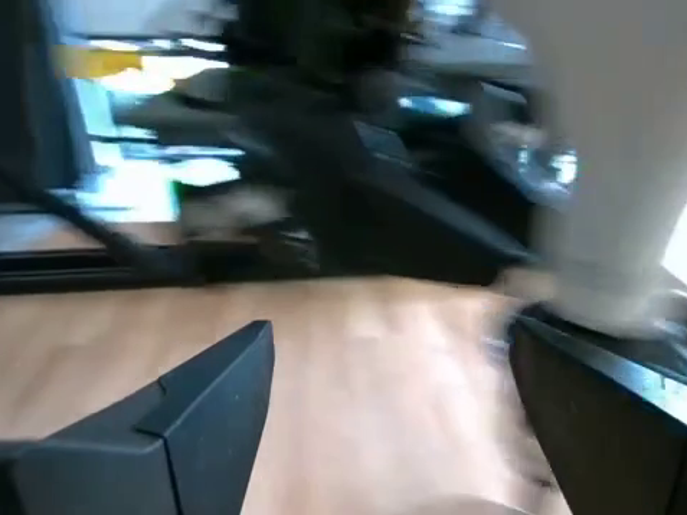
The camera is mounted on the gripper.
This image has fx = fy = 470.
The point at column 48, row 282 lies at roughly 53.4 cm from the camera.
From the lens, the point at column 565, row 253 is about 13.7 cm away.
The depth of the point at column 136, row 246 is 53.3 cm.
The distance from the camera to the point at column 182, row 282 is 54.1 cm.
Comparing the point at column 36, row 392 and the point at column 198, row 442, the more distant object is the point at column 36, row 392.
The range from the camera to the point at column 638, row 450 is 6.5 cm.
